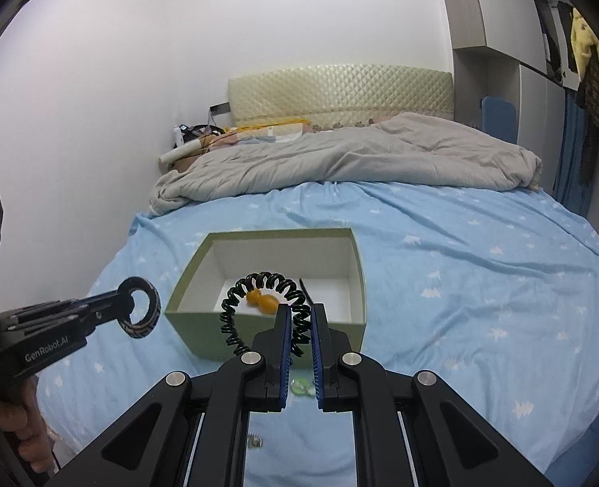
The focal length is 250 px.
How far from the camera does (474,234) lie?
1.597 ft

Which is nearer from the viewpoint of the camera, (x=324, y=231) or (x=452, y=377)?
(x=452, y=377)

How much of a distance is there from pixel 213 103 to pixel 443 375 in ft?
6.975

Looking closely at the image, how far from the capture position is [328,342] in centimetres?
8.7

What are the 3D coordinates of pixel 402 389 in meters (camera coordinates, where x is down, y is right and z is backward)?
(0.047, 0.034, -0.064)

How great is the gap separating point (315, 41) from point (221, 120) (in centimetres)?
99.3

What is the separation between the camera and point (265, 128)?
57.13 inches

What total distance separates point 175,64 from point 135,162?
0.993 meters

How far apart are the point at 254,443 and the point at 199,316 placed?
0.170 meters

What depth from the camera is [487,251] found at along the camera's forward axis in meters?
0.431

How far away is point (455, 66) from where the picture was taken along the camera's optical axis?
4.103 feet

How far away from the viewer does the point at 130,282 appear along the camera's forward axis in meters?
0.159

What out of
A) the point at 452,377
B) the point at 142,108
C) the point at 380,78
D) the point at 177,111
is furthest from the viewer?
the point at 177,111

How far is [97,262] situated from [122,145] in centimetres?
67.1

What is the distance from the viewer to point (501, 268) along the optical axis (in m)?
0.379

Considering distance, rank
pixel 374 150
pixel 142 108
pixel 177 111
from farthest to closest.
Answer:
1. pixel 177 111
2. pixel 142 108
3. pixel 374 150

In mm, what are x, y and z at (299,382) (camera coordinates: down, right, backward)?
(176, 0, -275)

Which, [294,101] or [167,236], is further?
[294,101]

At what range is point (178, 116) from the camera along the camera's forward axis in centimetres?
161.2

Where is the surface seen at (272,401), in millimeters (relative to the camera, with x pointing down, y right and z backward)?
(48, -8, -63)

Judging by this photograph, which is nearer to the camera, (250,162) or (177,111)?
(250,162)

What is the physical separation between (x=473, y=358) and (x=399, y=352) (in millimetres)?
119

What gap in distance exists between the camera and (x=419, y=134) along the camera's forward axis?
39.83 inches
